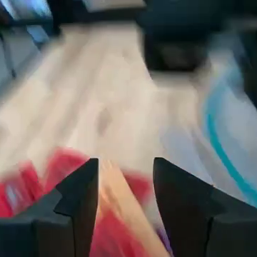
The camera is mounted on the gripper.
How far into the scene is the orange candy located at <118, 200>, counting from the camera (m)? 0.188 metres
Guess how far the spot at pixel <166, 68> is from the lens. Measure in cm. 15.2 centimetres
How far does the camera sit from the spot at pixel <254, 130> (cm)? 24.5 centimetres
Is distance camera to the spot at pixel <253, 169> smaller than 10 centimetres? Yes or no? no
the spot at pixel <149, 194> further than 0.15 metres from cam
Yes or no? yes
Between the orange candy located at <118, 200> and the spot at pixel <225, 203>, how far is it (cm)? 13.2 centimetres
